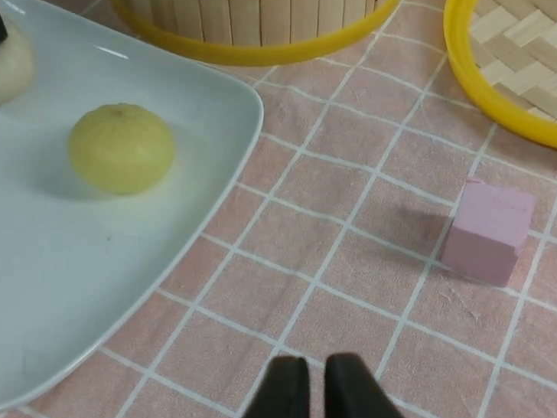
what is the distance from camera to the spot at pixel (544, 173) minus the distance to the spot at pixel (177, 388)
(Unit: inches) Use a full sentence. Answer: In this image, the spot at pixel (544, 173) is behind the spot at pixel (177, 388) by roughly 2.9 inches.
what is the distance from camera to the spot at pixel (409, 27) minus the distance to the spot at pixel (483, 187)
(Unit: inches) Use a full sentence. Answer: In this image, the spot at pixel (409, 27) is behind the spot at pixel (483, 187) by roughly 5.4 inches.
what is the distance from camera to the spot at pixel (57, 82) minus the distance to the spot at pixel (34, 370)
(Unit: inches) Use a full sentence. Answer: In this image, the spot at pixel (57, 82) is behind the spot at pixel (34, 370) by roughly 4.7 inches.
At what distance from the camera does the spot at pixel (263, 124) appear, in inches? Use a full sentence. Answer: By my estimate, the spot at pixel (263, 124) is 16.8 inches from the camera.
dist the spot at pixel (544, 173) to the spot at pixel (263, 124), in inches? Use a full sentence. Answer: Measured in 3D, the distance from the spot at pixel (544, 173) to the spot at pixel (263, 124) is 6.5 inches.
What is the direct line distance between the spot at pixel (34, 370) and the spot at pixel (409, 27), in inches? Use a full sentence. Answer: The estimated distance from the spot at pixel (409, 27) to the spot at pixel (34, 370) is 12.8 inches.
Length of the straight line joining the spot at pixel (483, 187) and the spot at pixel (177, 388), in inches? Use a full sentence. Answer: The distance separating the spot at pixel (483, 187) and the spot at pixel (177, 388) is roughly 7.0 inches.
